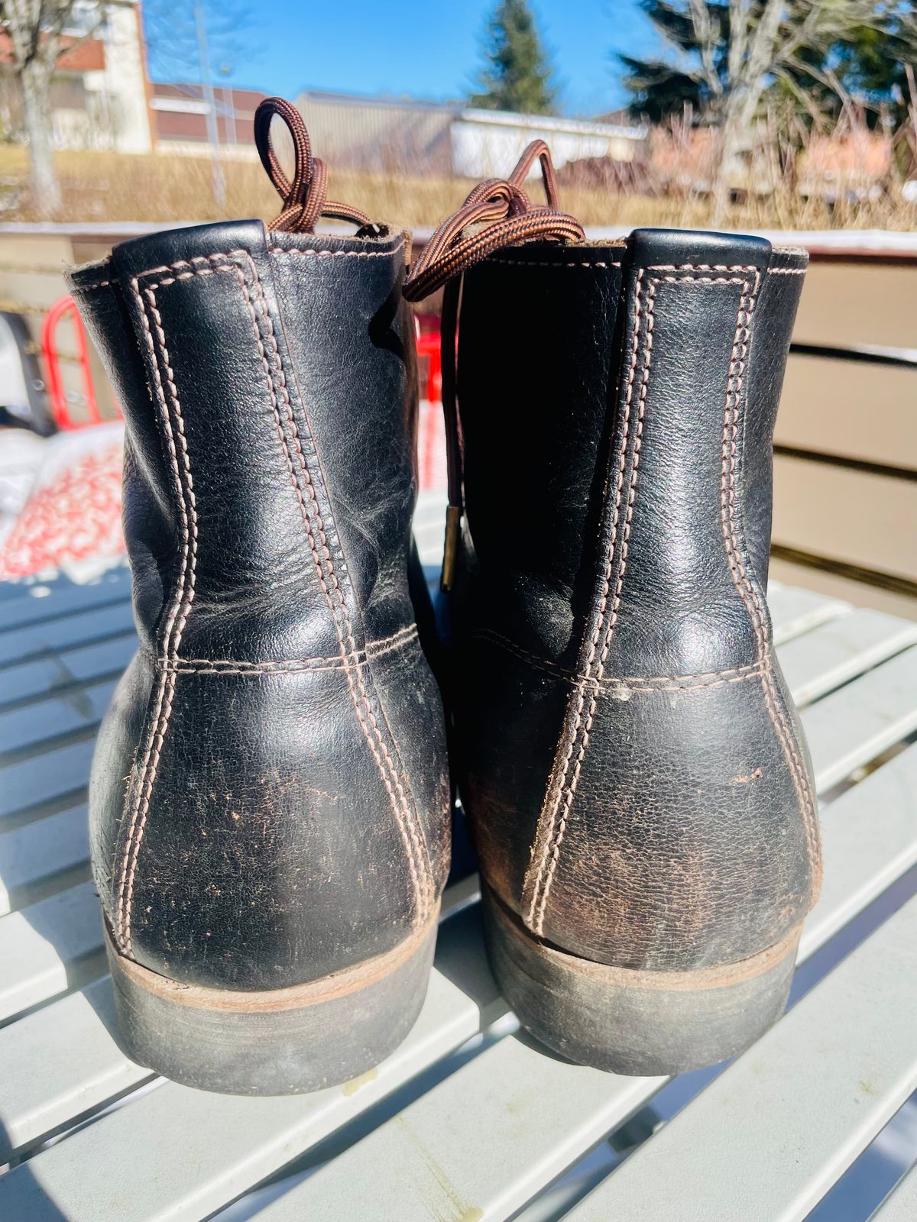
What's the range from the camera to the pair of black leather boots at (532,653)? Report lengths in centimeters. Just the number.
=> 25.5
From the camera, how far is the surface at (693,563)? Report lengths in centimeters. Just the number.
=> 23.6
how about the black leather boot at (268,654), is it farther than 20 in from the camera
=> no
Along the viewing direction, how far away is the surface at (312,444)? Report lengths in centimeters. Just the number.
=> 22.9
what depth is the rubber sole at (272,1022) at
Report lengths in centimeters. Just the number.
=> 24.5
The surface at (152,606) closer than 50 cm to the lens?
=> yes
